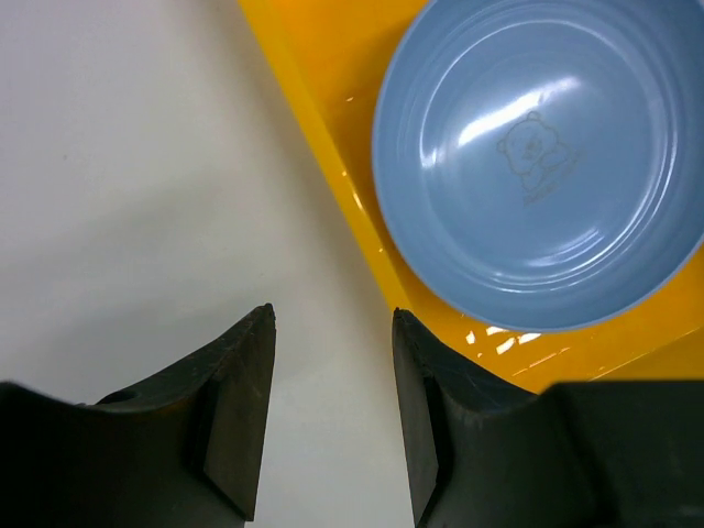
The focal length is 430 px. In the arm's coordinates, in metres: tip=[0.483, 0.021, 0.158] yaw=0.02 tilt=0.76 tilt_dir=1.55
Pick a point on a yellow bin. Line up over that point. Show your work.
Yellow bin: pixel (328, 48)
Going straight down, the gripper lands at: (338, 268)
Error right in the picture ≈ -0.004 m
Error up in the picture ≈ 0.138 m
Picture right, in the arm's axes = (cos(yaw), sin(yaw)) = (cos(0.02), sin(0.02)) = (1.000, 0.020)
Picture up, in the arm's axes = (-sin(yaw), cos(yaw)) = (-0.020, 1.000)
Move = error right × picture right + error up × picture up = -0.004 × (1.000, 0.020) + 0.138 × (-0.020, 1.000) = (-0.007, 0.138) m
Target = tip + move = (0.483, 0.021) + (-0.007, 0.138) = (0.476, 0.159) m
Length of the move = √((-0.007)² + 0.138²) = 0.138 m
Already lined up (within 0.02 m)? 0.138 ≥ 0.02, so no
